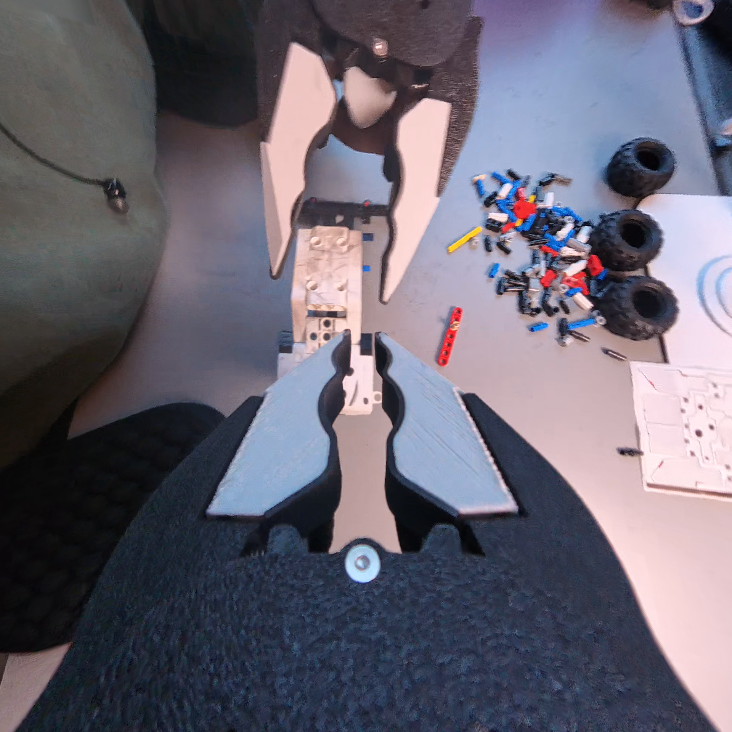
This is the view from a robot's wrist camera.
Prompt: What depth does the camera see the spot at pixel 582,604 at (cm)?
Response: 5.0 cm

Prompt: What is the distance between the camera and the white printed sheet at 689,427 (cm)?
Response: 25.3 cm

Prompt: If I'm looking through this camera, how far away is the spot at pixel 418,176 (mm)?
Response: 161 mm

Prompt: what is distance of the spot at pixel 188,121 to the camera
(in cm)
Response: 30.9 cm

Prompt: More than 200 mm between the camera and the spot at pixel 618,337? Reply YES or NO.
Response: YES

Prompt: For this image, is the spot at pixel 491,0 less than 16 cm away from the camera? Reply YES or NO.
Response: NO

